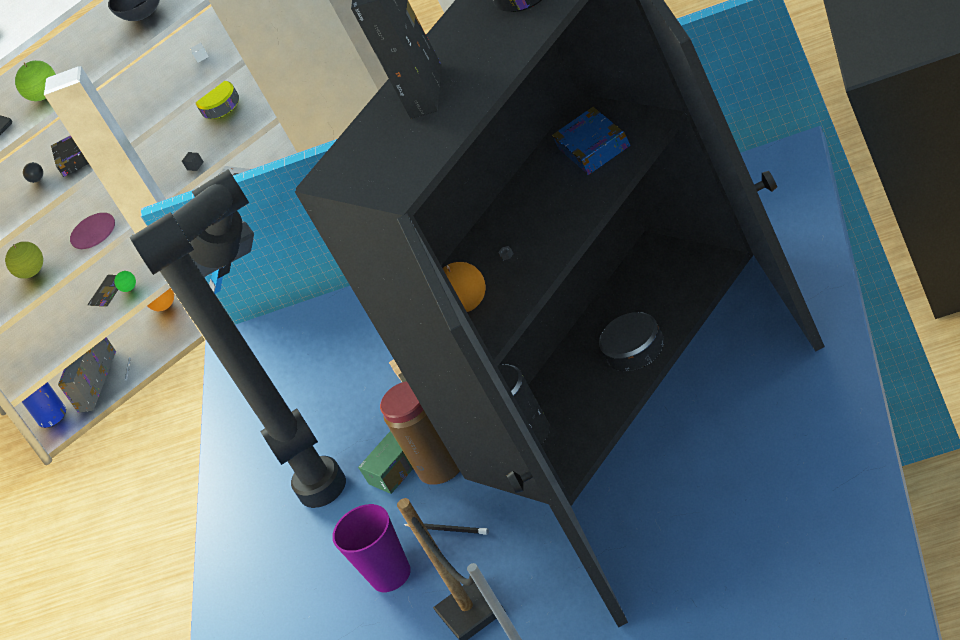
range to the can located at x=631, y=341 (cm) = 356
depth of the jar located at x=417, y=435 (cm) = 351
the cup located at x=372, y=547 depth (cm) = 340
dist the pencil located at x=456, y=528 to point x=565, y=463 (cm) = 17
